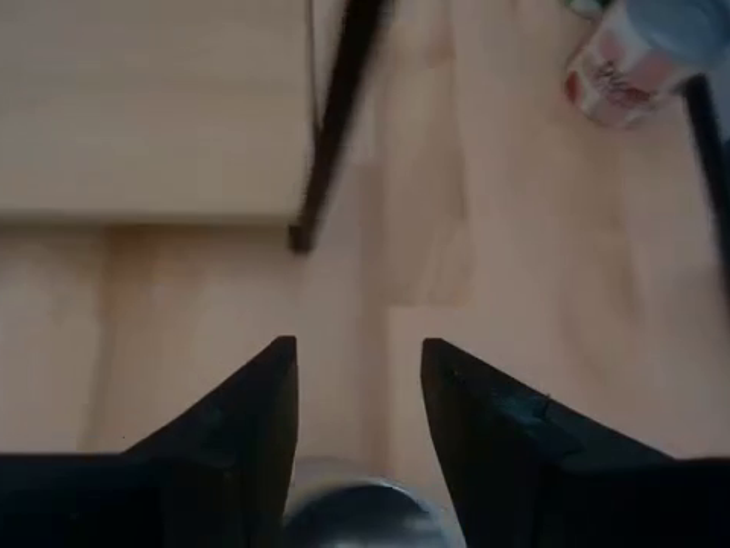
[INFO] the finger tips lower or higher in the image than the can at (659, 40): Lower.
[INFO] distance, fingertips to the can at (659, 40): 24.4 centimeters.
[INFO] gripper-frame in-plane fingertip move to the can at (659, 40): Right: 15.5 centimeters / up: 8.4 centimeters.
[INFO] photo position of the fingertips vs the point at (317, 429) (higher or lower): Higher.
